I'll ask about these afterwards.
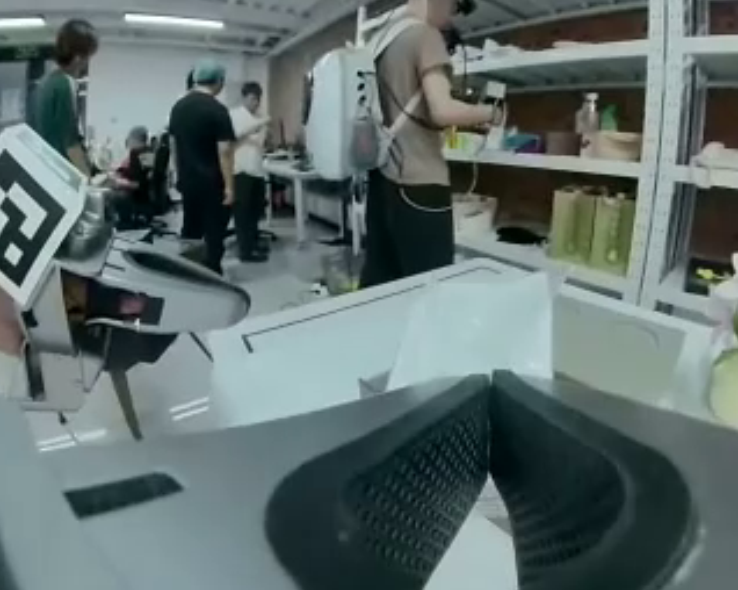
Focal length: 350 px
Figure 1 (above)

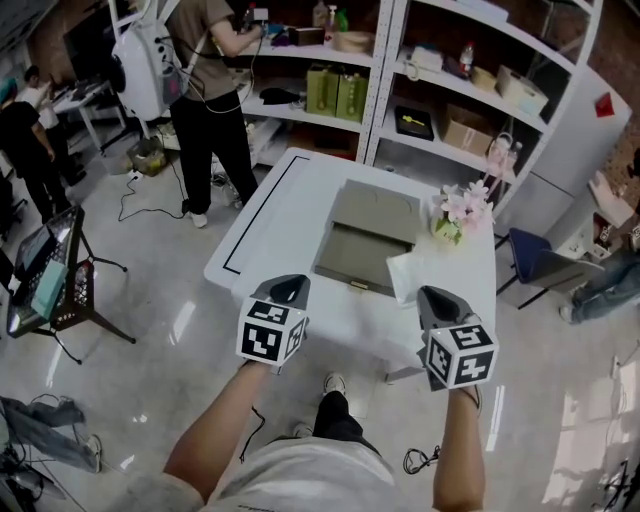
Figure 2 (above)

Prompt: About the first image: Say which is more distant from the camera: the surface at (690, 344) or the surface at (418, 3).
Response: the surface at (418, 3)

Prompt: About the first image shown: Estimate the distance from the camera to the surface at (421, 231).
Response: about 46.6 inches

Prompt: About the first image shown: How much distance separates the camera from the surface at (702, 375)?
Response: about 12.7 inches

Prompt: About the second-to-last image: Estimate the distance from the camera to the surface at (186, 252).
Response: about 54.5 inches

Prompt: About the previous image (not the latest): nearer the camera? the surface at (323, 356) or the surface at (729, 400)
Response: the surface at (729, 400)

